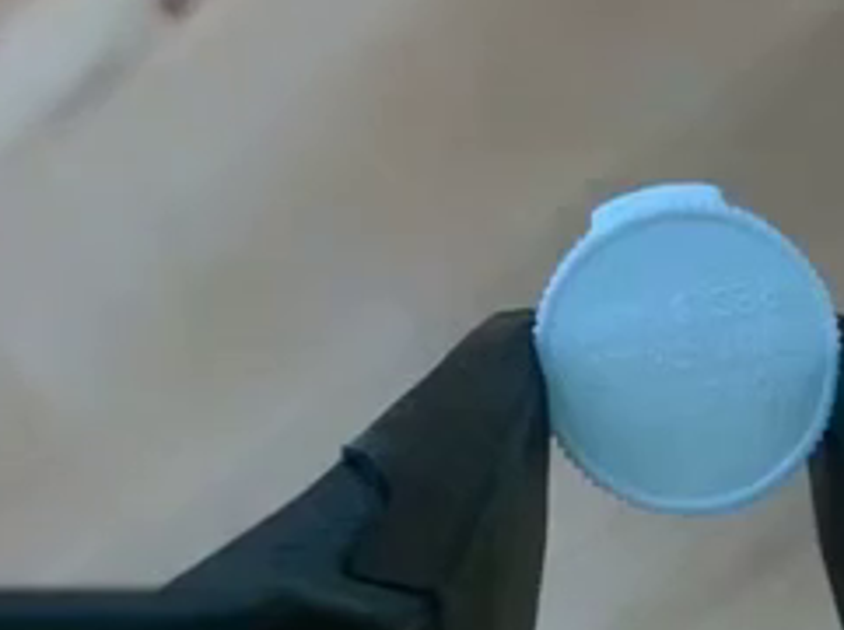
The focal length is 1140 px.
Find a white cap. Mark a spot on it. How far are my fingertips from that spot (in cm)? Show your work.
Where the fingertips would meet: at (698, 372), depth ~ 11.0 cm
White cap: at (691, 337), depth ~ 9.5 cm
Forward = object depth - fingertip depth = 9.5 - 11.0 = -1.5 cm
Right of the fingertips ~ -0.2 cm
Down from the fingertips ~ -0.5 cm
Straight-line distance = sqrt(forward**2 + right**2 + down**2) = sqrt((-1.5)**2 + (-0.2)**2 + (-0.5)**2) = 1.6 cm
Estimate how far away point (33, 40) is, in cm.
19.4
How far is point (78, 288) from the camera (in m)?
0.192
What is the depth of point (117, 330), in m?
0.191
